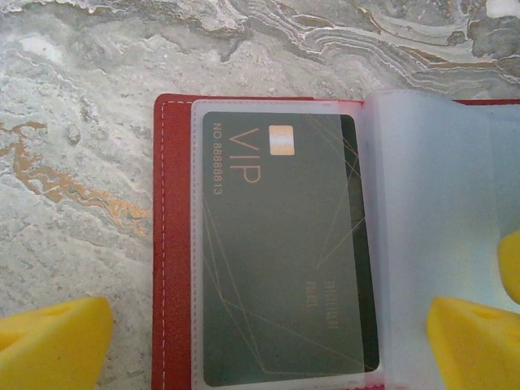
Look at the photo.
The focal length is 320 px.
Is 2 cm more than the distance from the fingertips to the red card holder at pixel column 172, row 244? No.
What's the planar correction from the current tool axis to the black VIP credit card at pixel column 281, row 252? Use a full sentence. To face the black VIP credit card at pixel column 281, row 252 head-on, the hand should translate 0.4 cm to the right and 0.8 cm up.
